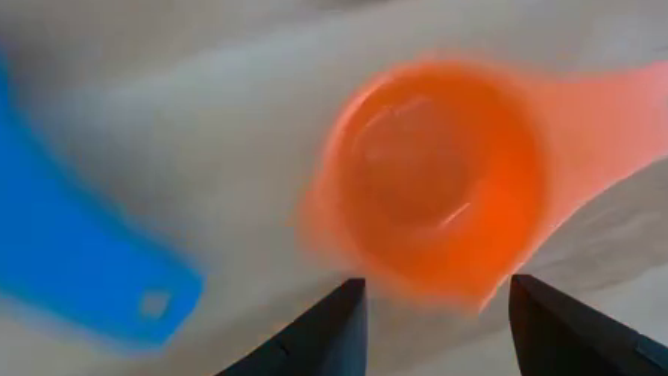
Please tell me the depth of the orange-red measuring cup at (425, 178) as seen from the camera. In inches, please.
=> 8.1 inches
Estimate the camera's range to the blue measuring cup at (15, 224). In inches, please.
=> 6.6 inches
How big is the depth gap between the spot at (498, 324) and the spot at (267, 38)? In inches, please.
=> 1.7 inches
